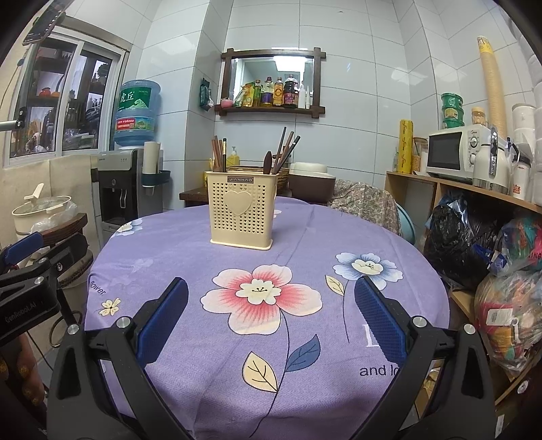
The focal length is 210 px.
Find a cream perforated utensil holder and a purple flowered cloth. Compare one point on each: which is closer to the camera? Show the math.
Cream perforated utensil holder: pixel (241, 199), depth ≈ 40.3 cm
Purple flowered cloth: pixel (271, 350), depth ≈ 18.4 cm
Compare the depths: 18.4 < 40.3
Closer to the camera: purple flowered cloth
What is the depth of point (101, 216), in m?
0.94
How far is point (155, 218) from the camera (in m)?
0.56
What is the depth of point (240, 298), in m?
0.27
